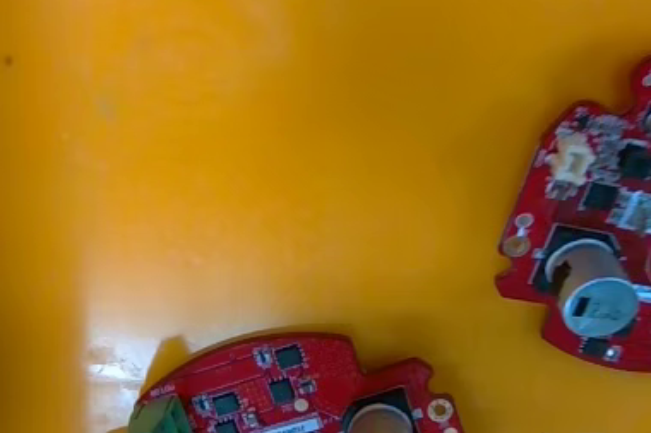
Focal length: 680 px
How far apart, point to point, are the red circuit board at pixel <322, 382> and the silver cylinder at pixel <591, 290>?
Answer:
The red circuit board at pixel <322, 382> and the silver cylinder at pixel <591, 290> sit about 68 millimeters from each other.
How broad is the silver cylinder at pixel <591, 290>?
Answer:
The estimated width of the silver cylinder at pixel <591, 290> is 15 millimeters.
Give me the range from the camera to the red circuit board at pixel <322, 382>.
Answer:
Measured from the camera, the red circuit board at pixel <322, 382> is 160 millimeters away.
